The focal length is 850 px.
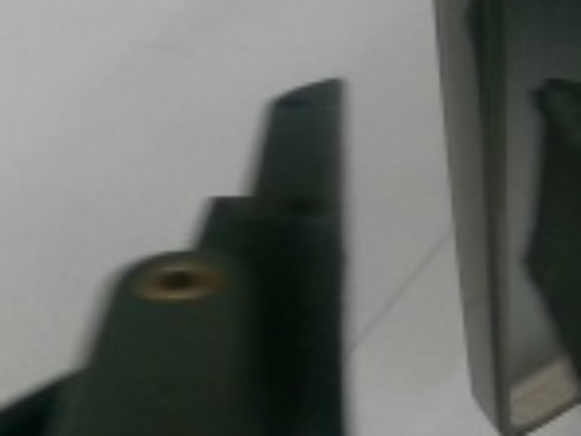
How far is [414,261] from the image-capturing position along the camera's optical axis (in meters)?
0.240

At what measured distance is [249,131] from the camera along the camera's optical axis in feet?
0.873

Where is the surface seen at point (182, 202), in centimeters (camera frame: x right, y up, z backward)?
(-3.0, 0.5, -25.2)

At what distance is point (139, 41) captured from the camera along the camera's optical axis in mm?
287

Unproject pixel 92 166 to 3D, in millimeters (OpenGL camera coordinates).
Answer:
(-57, 15, -259)

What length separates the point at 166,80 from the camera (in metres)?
0.278

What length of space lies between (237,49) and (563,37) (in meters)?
0.185

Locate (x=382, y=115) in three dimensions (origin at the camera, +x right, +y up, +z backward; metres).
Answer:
(0.030, 0.032, -0.269)

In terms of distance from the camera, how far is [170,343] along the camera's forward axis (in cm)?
7.4

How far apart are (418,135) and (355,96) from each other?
25 mm

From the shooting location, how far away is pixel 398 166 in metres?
0.258

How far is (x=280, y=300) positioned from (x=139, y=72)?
20.6 cm

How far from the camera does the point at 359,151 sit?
26.1cm

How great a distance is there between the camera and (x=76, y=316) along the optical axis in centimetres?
23.2

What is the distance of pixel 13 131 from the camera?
0.267 meters
